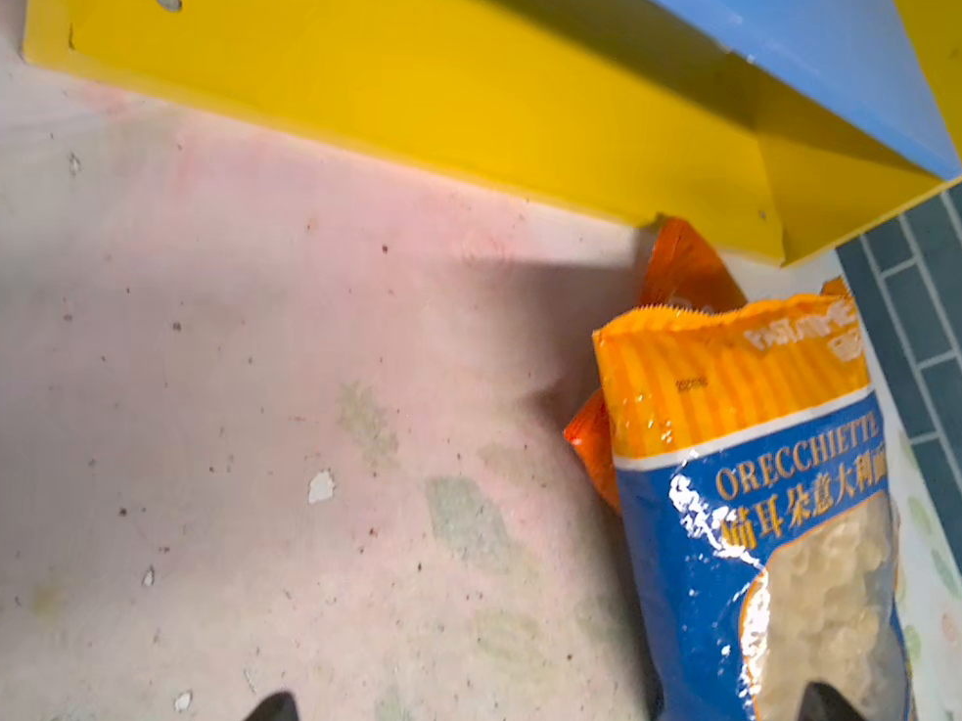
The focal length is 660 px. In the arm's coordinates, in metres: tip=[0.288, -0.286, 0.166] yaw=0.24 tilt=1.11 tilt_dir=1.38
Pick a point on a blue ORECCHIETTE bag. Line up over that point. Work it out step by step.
Blue ORECCHIETTE bag: at (748, 557)
Spot straight below the gripper: (204, 719)
Error right in the picture ≈ 0.176 m
Error up in the picture ≈ 0.052 m
Picture right, in the arm's axes = (cos(yaw), sin(yaw)) = (cos(0.24), sin(0.24)) = (0.971, 0.238)
Picture up, in the arm's axes = (-sin(yaw), cos(yaw)) = (-0.238, 0.971)
Move = error right × picture right + error up × picture up = 0.176 × (0.971, 0.238) + 0.052 × (-0.238, 0.971) = (0.159, 0.092) m
Target = tip + move = (0.288, -0.286) + (0.159, 0.092) = (0.447, -0.194) m
Length of the move = √(0.159² + 0.092²) = 0.184 m
Lined up already (within 0.02 m)? 0.184 ≥ 0.02, so no
